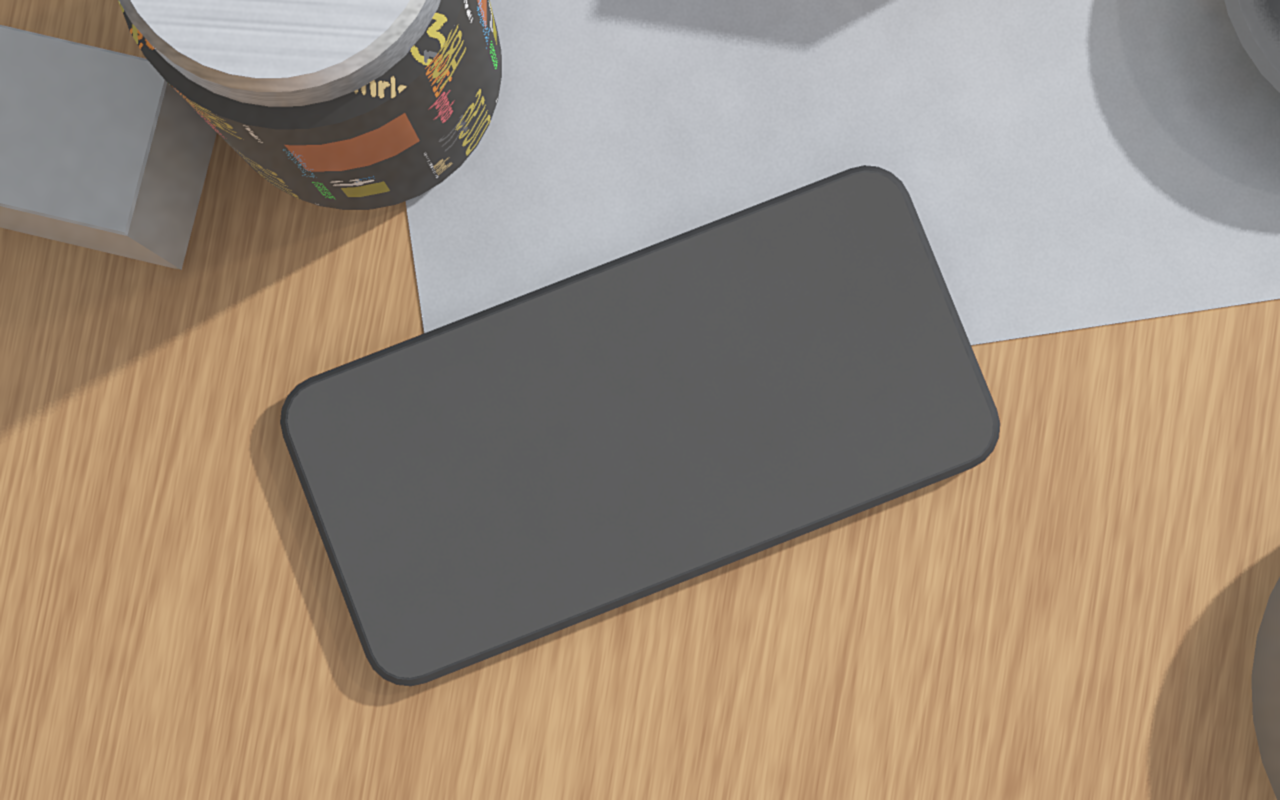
Need depth of the point at <935, 774> from the camera.
Answer:
About 0.440 metres.
Based on this photo, what's the distance between the phone seen at <638, 425> and the point at <643, 467>?
Answer:
About 0.010 metres.
Guess how far the phone seen at <638, 425> is from the lens.
Answer:
About 0.437 metres.
I want to know how far the point at <487, 243> is from the point at <935, 774>.
Answer:
About 0.158 metres.
What's the range from the camera to the point at <579, 536>?
Answer:
About 0.435 metres.
Kindly provide the distance between the point at <1237, 728> and the point at <579, 536>.
Answer:
About 0.155 metres.
The point at <1237, 728> is how far from the camera?
Answer:
About 0.441 metres.
Now find how far the point at <478, 341> is from the point at <1166, 190>.
Answer:
About 0.162 metres.
